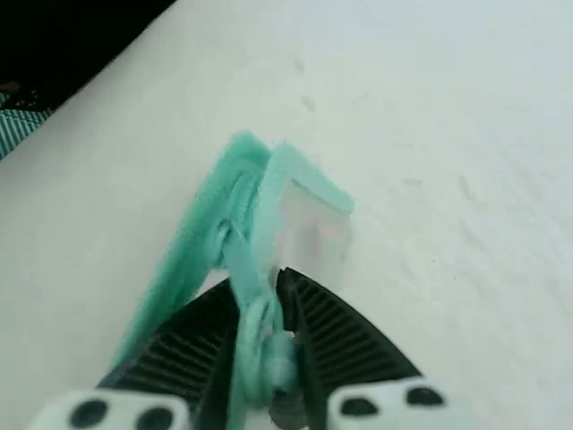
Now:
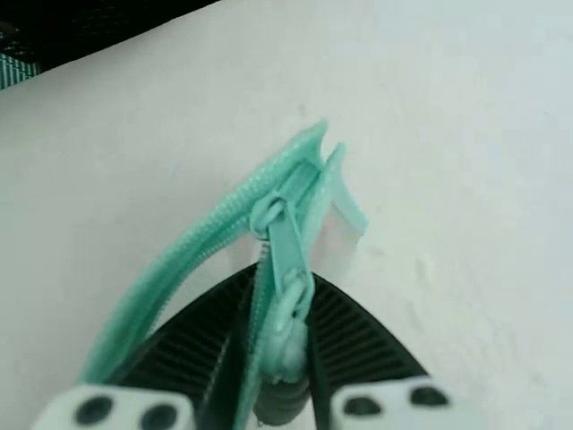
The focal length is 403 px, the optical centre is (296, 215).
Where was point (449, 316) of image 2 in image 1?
[501, 204]
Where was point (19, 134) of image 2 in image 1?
[11, 168]
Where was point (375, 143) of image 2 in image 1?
[362, 42]
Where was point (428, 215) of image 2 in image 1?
[445, 101]
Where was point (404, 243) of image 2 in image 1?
[427, 142]
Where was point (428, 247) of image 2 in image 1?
[456, 137]
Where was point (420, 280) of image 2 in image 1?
[457, 176]
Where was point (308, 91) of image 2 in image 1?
[270, 11]
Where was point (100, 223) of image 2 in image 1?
[117, 227]
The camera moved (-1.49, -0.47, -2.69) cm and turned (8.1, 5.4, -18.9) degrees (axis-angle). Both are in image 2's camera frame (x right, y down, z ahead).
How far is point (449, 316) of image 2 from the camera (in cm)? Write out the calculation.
In image 1: (501, 204)
Lens distortion: small
Without the rotation = (501, 204) rotated by (-8.1, -5.4, 18.9) degrees = (442, 319)
Parallax in x = 442 - 449 = -7 px, too small to triangulate
Estimated depth ≈ 28.3 cm
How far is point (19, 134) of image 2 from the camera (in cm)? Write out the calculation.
In image 1: (11, 168)
Lens distortion: small
Without the rotation = (11, 168) rotated by (-8.1, -5.4, 18.9) degrees = (-18, 123)
Parallax in x = -18 - 19 = -37 px
Pixels from centre = -18 - 296 = -314 px
Depth = (focal length * move right - pixels from centre * move ahead) / parallax = (403 * (-1.49) - (-314) * (-2.69)) / (-37) = (-600.47 - 844.66) / (-37) = -1445.13 / (-37) = 39.1 cm
